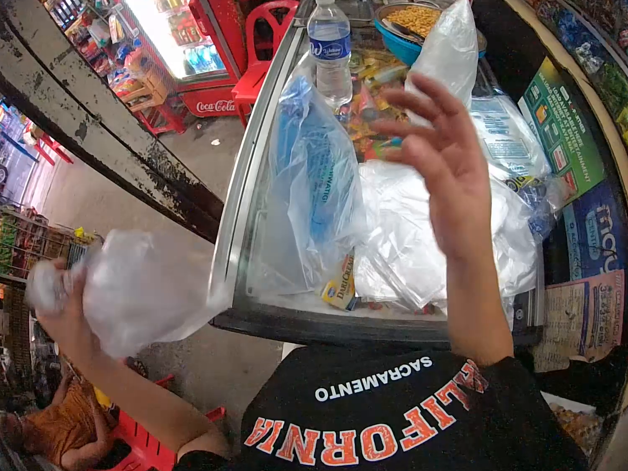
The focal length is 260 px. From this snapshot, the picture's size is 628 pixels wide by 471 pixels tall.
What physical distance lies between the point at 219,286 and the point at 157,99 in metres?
1.60

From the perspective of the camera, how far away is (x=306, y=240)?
0.905 feet

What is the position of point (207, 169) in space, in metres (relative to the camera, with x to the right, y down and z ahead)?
(-0.754, -0.464, 1.665)

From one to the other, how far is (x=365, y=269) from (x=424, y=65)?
336mm

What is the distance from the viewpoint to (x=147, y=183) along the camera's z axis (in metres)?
0.36

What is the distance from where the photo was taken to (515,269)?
14.01 inches

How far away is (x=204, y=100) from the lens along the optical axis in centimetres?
150.1

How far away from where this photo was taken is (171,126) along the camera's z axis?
1.88 m

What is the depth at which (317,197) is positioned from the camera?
0.26 meters

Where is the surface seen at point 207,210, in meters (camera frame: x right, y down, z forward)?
(-0.241, -0.057, 0.544)

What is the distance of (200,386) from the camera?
117.1 cm

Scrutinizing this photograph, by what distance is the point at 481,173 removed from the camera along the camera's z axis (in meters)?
0.13

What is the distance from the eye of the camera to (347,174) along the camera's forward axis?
274mm

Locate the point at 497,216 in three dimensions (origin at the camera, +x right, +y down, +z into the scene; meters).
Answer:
(0.338, -0.035, 0.385)
